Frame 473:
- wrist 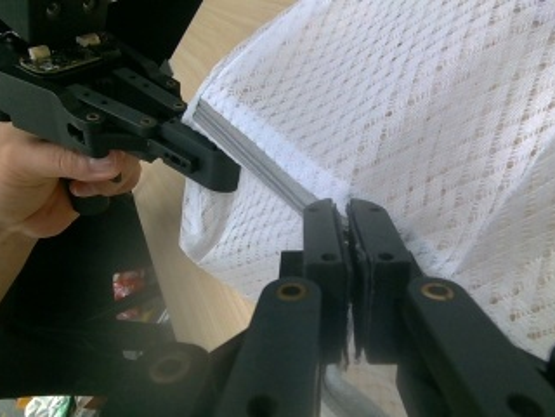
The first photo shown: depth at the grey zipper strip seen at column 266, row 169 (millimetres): 142
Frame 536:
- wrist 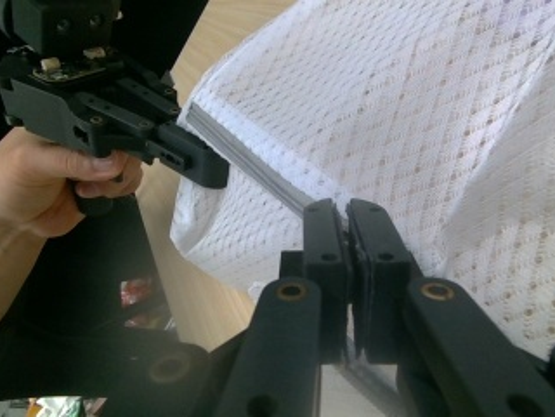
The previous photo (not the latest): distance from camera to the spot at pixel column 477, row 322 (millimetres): 58
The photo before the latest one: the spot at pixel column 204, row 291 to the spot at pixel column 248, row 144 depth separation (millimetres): 116
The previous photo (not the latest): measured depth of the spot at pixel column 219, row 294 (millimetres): 245
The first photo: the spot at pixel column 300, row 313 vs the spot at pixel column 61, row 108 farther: spot at pixel column 61, row 108
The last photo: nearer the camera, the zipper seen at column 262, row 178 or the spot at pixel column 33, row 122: zipper seen at column 262, row 178
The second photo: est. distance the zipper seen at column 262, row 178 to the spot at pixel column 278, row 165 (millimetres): 8
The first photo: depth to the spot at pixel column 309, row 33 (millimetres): 152
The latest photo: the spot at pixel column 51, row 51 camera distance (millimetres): 184
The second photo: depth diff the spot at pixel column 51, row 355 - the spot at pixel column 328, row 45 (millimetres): 323
